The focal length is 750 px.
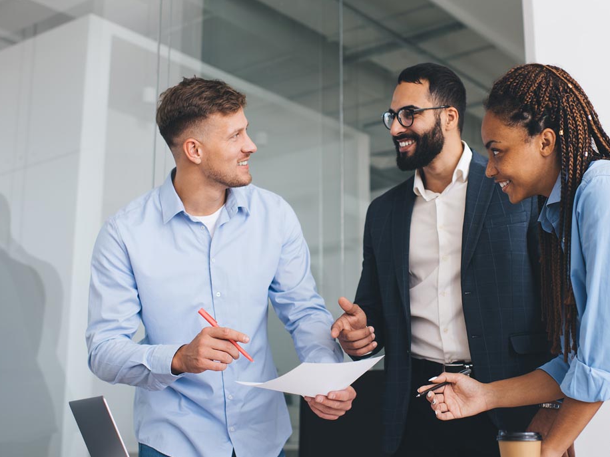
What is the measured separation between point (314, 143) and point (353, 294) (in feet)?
2.84

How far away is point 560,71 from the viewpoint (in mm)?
1590

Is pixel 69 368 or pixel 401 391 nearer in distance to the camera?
pixel 401 391

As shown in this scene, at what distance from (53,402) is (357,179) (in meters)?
2.24

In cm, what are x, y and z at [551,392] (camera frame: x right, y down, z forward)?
(49, 32, 145)

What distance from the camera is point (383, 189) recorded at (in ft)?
16.2

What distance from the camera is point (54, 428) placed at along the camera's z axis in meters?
2.92

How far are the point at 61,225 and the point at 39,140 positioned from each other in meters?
0.34

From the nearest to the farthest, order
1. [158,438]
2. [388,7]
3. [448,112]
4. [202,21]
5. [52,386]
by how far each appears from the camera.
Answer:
[158,438] → [448,112] → [52,386] → [202,21] → [388,7]

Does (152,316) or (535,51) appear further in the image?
(535,51)

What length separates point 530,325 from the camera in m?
2.10

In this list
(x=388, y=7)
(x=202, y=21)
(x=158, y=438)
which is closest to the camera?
(x=158, y=438)

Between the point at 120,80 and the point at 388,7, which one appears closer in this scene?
the point at 120,80

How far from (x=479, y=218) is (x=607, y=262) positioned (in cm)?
93

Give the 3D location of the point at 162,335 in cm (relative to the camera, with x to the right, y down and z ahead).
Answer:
(-38, 29, 209)

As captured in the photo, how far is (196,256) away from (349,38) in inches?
115

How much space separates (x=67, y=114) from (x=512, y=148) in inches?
82.3

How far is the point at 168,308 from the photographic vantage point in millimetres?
2085

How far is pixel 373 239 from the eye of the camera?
7.93 feet

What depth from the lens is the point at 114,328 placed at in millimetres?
2009

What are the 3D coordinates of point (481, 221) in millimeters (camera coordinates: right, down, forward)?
(515, -21, 2176)

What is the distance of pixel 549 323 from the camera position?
169cm

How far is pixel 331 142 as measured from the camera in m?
4.29
